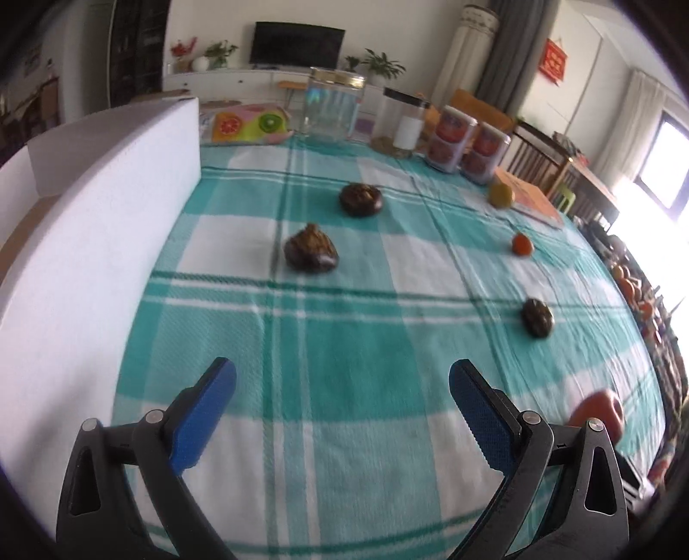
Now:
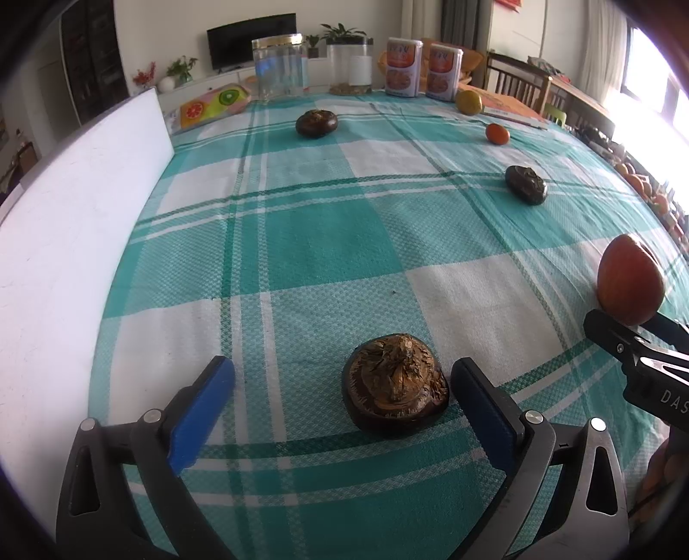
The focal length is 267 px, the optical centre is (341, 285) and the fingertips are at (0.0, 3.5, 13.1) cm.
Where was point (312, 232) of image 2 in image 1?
[352, 359]
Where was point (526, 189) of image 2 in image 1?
[537, 326]
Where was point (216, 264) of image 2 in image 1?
[254, 376]
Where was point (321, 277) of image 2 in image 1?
[359, 413]
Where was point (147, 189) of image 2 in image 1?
[167, 224]
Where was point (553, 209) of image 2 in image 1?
[553, 341]
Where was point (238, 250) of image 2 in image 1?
[278, 364]
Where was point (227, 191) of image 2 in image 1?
[262, 270]
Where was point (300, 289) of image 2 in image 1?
[340, 424]
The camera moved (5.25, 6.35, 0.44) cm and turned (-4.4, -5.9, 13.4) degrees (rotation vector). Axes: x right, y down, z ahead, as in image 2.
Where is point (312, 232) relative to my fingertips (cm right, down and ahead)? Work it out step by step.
In image 1: (352, 359)
Lens distortion: small
Corrected for the turn = (352, 359) rotated by (4.4, 5.9, -13.4) degrees = (394, 331)
Shift in y = 331 - 232 = 99 px
Pixels from centre = 331 - 285 = 46 px
Depth = (focal length * move down - pixels from centre * move ahead) / shift = (267 * 6.35 - 46 * 0.44) / 99 = (1695.45 - 20.24) / 99 = 1675.21 / 99 = 16.9 cm
Right of the camera = (x - centre x) * depth / focal length = (312 - 341) * 16.9 / 267 = -1.8 cm
Down from the camera = (y - centre y) * depth / focal length = (232 - 285) * 16.9 / 267 = -3.4 cm
Offset = (right, down, depth) - fingertips = (-1.8, -3.4, 16.9) - (0.0, 3.5, 13.1) = (-1.8, -6.9, 3.8) cm
Between the fingers? no
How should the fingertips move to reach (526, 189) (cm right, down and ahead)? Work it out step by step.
In image 1: (537, 326)
Lens distortion: too large to triangulate
Depth by eye ~ 18.7 cm
Right of the camera ~ 16.8 cm
Down from the camera ~ -8.7 cm
Offset = (right, down, depth) - fingertips = (16.8, -8.7, 18.7) - (0.0, 3.5, 13.1) = (16.8, -12.2, 5.6) cm
Between the fingers? no
